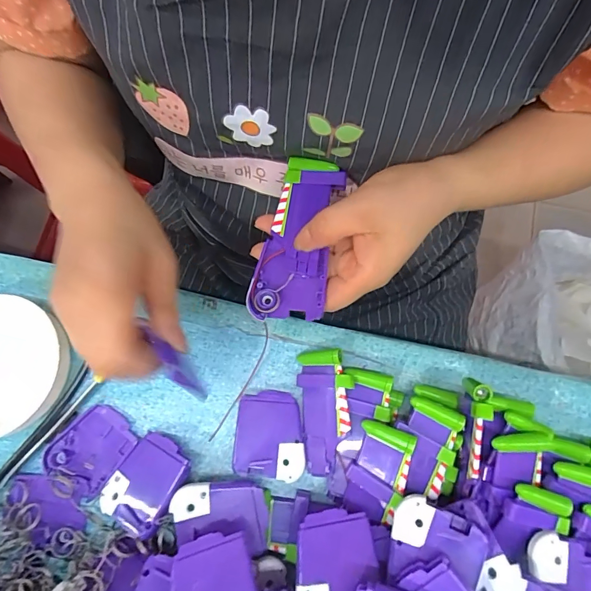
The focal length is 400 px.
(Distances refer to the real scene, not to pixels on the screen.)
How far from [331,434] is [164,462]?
0.403 feet

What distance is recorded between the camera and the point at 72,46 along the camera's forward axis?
11.92 inches

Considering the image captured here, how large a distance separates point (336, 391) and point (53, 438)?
0.711 feet

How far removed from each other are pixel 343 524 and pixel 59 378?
236 mm

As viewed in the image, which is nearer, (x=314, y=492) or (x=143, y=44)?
(x=143, y=44)

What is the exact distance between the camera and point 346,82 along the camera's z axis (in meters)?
0.235

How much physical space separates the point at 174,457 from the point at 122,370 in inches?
3.73

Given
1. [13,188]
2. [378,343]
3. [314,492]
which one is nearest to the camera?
[314,492]

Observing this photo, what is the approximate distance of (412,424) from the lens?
285 mm

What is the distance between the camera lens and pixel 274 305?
275mm

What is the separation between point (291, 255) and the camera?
0.927ft

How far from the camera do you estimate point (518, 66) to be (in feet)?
0.731

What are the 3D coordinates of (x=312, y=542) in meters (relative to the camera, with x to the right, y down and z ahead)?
(0.011, 0.152, 0.247)

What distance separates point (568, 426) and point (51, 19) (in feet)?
1.580

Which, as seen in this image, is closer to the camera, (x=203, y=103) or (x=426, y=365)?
(x=203, y=103)

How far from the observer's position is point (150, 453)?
0.294 metres

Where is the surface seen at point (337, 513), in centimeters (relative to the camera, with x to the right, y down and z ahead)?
(2.7, 14.0, 25.7)

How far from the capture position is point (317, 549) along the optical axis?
245mm

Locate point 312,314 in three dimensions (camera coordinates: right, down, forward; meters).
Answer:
(0.012, 0.013, 0.274)

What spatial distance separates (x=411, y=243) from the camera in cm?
26.0

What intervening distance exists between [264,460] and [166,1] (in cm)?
28.6

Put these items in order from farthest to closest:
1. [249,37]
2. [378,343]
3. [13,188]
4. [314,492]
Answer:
[13,188], [378,343], [314,492], [249,37]
